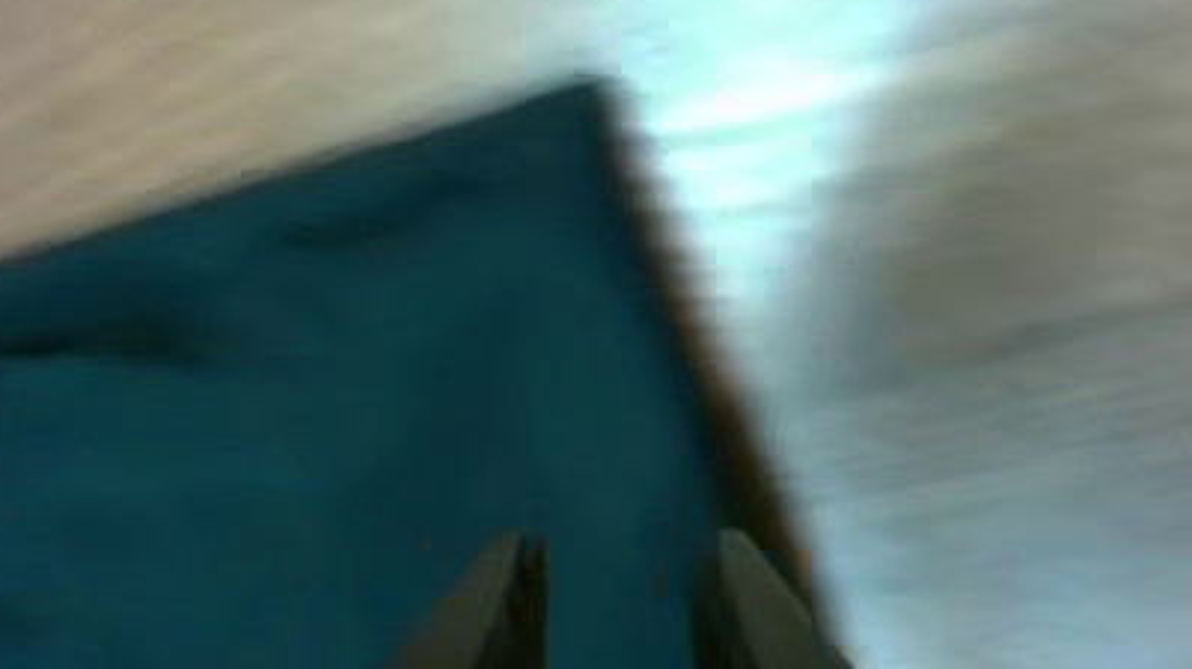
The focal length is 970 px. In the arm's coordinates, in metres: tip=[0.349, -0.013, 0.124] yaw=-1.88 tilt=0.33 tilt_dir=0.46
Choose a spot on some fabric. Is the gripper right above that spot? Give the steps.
Fabric: pixel (90, 498)
Where the gripper would land: (749, 268)
Offset right in the picture ≈ -0.186 m
Offset up in the picture ≈ -0.079 m
Picture right, in the arm's axes = (cos(yaw), sin(yaw)) = (cos(-1.88), sin(-1.88)) = (-0.304, -0.953)
Picture up, in the arm's axes = (-sin(yaw), cos(yaw)) = (0.953, -0.304)
Move = offset right × picture right + offset up × picture up = -0.186 × (-0.304, -0.953) + (-0.079) × (0.953, -0.304) = (-0.019, 0.201) m
Target = tip + move = (0.349, -0.013) + (-0.019, 0.201) = (0.330, 0.188) m
Length of the move = √((-0.019)² + 0.201²) = 0.202 m
Lined up (within 0.02 m)? 0.202 ≥ 0.02, so no
